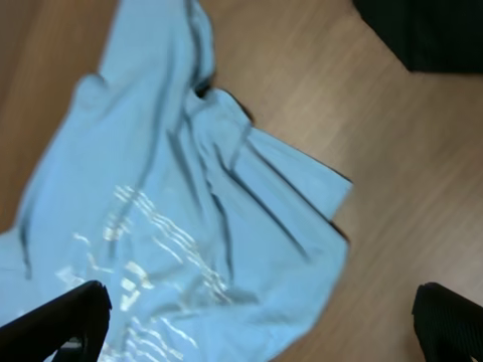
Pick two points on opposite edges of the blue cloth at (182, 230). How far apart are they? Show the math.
Real span ≈ 44.3 cm
Endpoints: (52, 141), (315, 321)
Span in pixels = sqrt((315 - 52)^2 + (321 - 141)^2) = 319 px
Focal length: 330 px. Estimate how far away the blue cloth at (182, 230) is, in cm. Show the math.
Depth = focal length * real span / span in pixels = 330 * 44.3 / 319 = 45.8 cm
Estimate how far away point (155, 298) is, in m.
0.46
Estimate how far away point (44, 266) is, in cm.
51.8
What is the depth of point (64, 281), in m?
0.51
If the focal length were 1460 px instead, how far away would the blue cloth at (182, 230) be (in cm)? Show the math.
Depth = focal length * real span / span in pixels = 1460 * 44.3 / 319 = 202.8 cm
